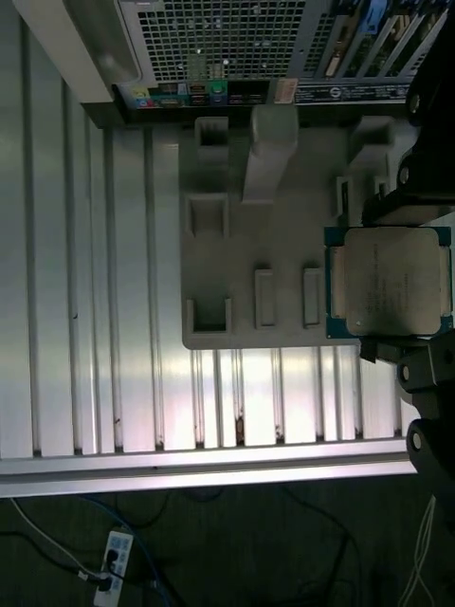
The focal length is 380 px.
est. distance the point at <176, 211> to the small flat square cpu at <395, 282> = 265 millimetres
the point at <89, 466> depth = 356 millimetres
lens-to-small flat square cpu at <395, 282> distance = 142 millimetres
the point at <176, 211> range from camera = 366 millimetres
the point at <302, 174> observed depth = 367 millimetres
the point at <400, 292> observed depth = 142 millimetres
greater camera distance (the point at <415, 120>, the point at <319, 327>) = the point at <319, 327>
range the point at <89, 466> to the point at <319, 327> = 257 millimetres
